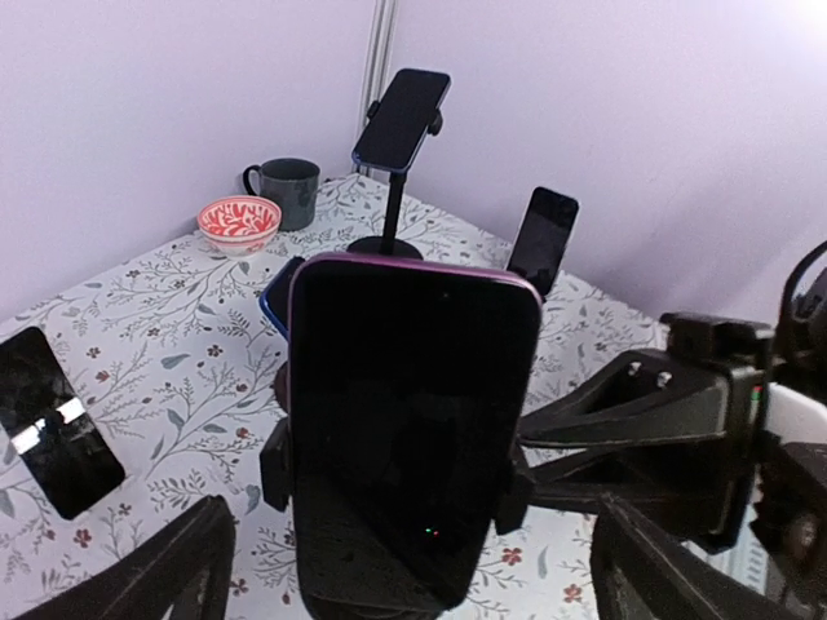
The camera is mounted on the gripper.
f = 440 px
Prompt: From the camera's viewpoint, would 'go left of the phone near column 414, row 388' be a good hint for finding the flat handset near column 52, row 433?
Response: Yes

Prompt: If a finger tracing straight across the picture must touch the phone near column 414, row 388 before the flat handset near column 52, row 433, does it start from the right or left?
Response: Right

